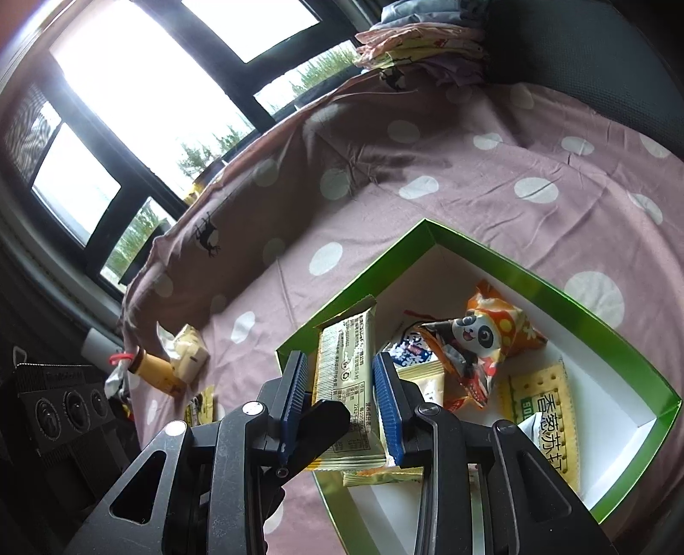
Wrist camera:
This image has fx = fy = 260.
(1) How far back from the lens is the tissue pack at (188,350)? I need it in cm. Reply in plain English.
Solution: Maybe 45.3 cm.
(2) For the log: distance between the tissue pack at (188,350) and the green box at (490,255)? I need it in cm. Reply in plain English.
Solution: About 51.9 cm, straight-line.
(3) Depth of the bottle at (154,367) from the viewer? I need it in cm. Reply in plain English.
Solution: The depth is 43.3 cm.
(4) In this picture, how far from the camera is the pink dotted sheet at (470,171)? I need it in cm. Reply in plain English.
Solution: 36.1 cm or so.
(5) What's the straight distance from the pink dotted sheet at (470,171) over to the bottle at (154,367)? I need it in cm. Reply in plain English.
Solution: Estimated: 70.0 cm.
